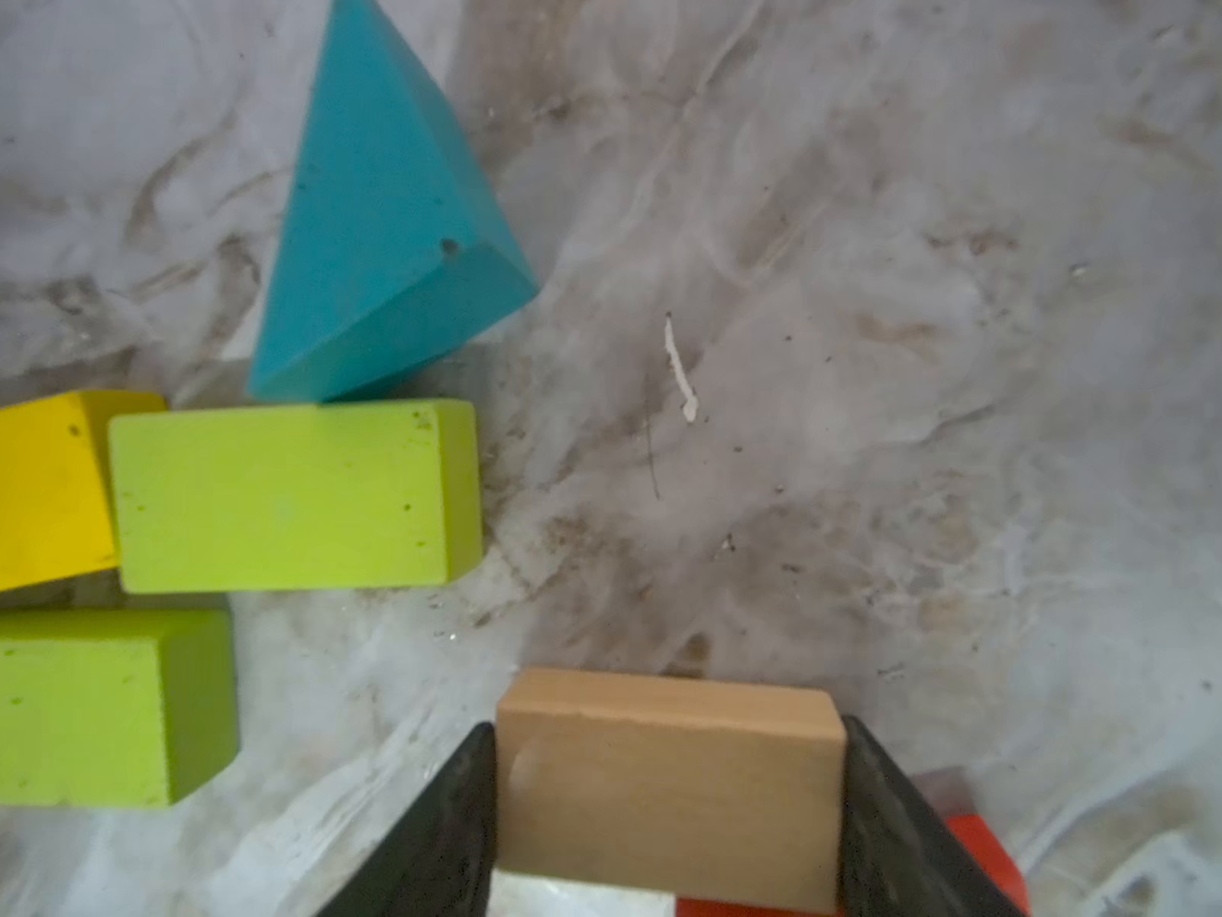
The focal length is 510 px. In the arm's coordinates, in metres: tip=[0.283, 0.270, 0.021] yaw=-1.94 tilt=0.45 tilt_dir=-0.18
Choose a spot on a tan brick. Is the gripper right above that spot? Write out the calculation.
Tan brick: pixel (669, 795)
Going straight down, the gripper lands at: (670, 749)
Offset right in the picture ≈ 0.001 m
Offset up in the picture ≈ -0.001 m
Picture right, in the arm's axes = (cos(yaw), sin(yaw)) = (cos(-1.94), sin(-1.94)) = (-0.361, -0.933)
Picture up, in the arm's axes = (-sin(yaw), cos(yaw)) = (0.933, -0.361)
Move = offset right * picture right + offset up * picture up = 0.001 * (-0.361, -0.933) + (-0.001) * (0.933, -0.361) = (-0.001, -0.001) m
Target = tip + move = (0.283, 0.270) + (-0.001, -0.001) = (0.282, 0.269) m
Distance to move = sqrt((-0.001)^2 + (-0.001)^2) = 0.001 m
Lined up (within 0.02 m)? 0.001 < 0.02, so yes
